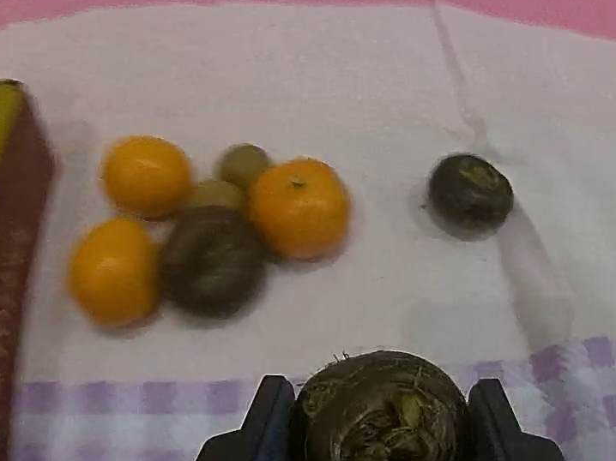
How wide do my fingers need to spread to hold the orange seen at (298, 201)? I need it in centimeters. Don't use digits.
Four centimetres.

Between the orange seen at (298, 201) and the dark round fruit seen at (378, 425), which is at greater depth?
The orange.

